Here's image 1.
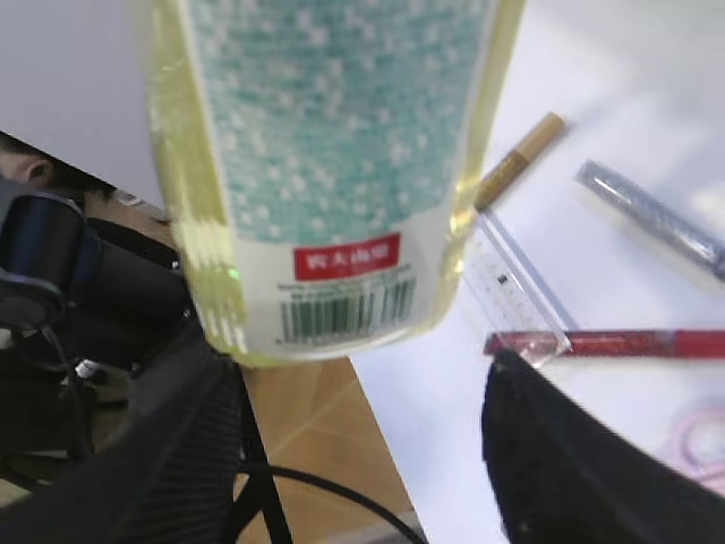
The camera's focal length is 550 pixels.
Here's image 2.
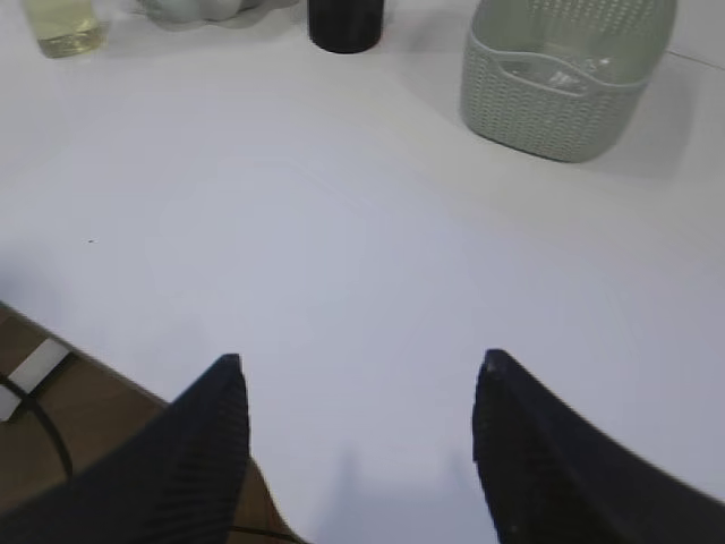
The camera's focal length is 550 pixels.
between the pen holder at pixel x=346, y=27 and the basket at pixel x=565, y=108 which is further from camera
the pen holder
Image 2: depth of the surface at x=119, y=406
100.9 centimetres
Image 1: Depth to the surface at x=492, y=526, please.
29.2 centimetres
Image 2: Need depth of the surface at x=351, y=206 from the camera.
45.2 centimetres
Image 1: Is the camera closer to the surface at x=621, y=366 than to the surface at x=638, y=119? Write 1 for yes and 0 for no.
1
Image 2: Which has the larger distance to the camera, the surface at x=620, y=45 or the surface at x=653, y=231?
the surface at x=620, y=45
